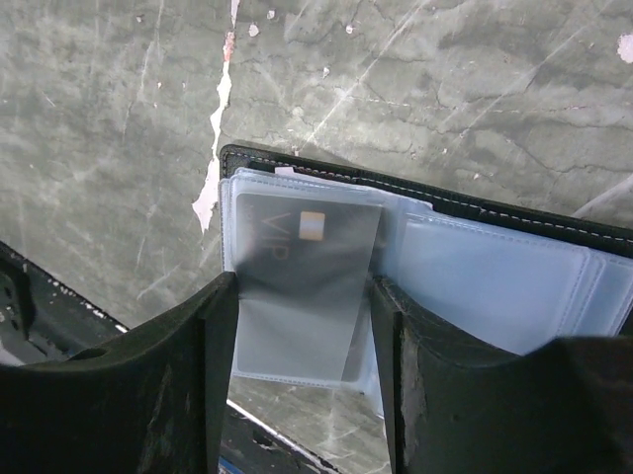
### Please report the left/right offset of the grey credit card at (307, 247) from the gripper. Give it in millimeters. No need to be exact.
Looks like 3 mm left.

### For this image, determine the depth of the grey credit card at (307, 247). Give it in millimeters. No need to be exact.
It's roughly 142 mm from the lens.

